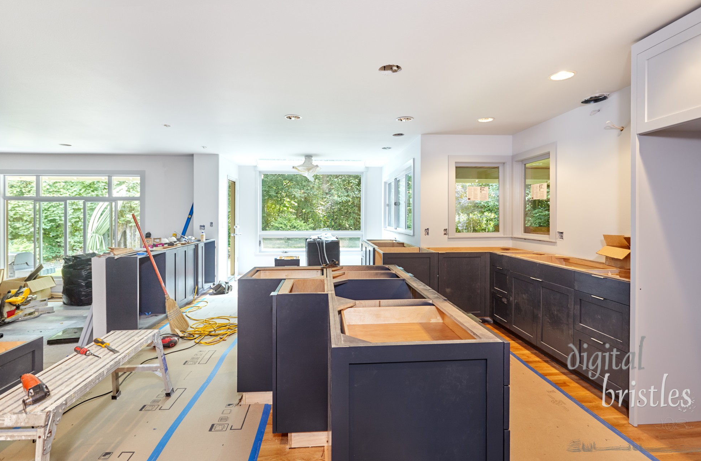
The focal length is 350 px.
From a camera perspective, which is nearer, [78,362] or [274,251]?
[78,362]

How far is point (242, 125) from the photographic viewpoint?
431 centimetres

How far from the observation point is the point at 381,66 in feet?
8.52

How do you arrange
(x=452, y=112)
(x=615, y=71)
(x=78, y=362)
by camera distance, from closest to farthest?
(x=78, y=362) < (x=615, y=71) < (x=452, y=112)

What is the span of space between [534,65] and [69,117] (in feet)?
15.3

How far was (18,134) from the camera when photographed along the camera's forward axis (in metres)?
4.78

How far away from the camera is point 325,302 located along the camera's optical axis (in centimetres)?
203

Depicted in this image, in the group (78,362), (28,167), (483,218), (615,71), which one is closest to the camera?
(78,362)

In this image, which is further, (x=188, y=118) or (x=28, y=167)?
(x=28, y=167)

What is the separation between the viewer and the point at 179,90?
308 centimetres

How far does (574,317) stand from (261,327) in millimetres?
2486

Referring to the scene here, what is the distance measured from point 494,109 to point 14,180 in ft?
26.8

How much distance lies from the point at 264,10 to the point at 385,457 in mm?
2098

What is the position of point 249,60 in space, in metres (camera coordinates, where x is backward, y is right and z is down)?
(-2.48, -0.70, -1.19)

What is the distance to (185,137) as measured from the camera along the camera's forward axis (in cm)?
501

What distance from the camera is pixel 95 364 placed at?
199 cm

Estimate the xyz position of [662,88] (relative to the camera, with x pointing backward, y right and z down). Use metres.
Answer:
(-2.03, 1.78, -0.81)

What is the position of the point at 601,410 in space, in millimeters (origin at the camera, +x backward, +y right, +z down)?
(-2417, 1715, 1233)

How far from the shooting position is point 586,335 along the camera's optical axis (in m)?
2.76

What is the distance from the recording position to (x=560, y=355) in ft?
10.1

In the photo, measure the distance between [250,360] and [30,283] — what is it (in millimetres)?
4771

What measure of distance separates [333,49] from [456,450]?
228 centimetres
